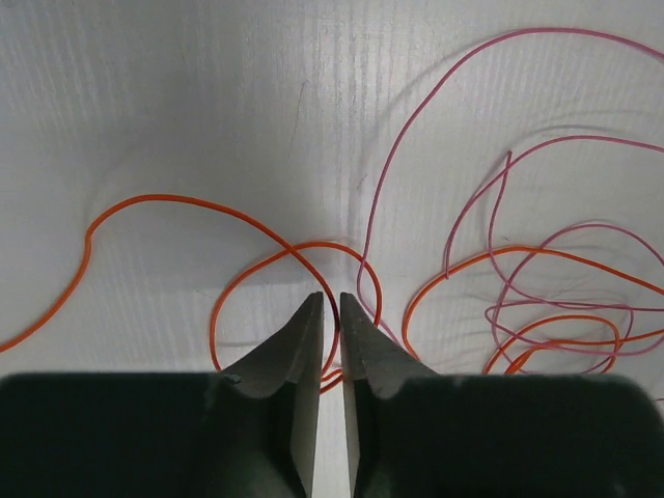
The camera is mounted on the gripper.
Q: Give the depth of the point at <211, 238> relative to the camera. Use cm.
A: 14.3 cm
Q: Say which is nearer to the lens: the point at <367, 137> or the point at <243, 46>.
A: The point at <243, 46>
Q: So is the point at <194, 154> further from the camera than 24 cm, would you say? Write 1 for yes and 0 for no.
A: 0
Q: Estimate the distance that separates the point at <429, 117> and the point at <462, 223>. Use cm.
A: 4.6 cm
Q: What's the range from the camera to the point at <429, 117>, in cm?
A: 13.8 cm
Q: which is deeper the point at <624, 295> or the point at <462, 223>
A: The point at <624, 295>
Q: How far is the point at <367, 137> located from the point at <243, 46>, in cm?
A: 4.7 cm
